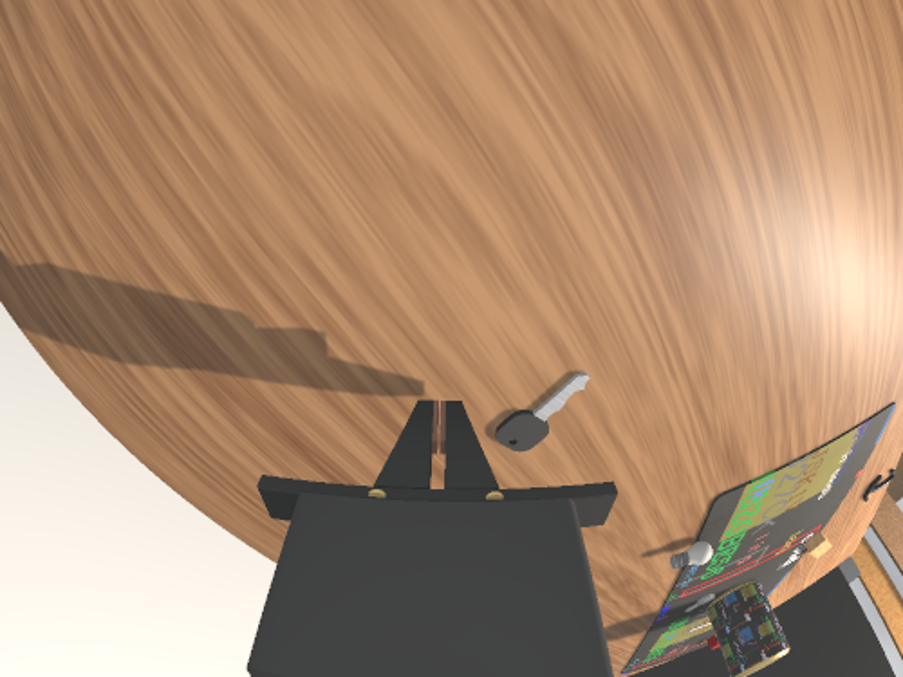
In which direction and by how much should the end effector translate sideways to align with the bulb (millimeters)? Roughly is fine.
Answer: right: 189 mm
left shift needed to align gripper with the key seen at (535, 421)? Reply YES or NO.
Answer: NO
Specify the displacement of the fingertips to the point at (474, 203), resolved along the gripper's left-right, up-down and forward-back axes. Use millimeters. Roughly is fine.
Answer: right: 11 mm; up: 80 mm; forward: 7 mm
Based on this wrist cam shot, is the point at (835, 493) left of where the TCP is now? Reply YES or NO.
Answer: NO
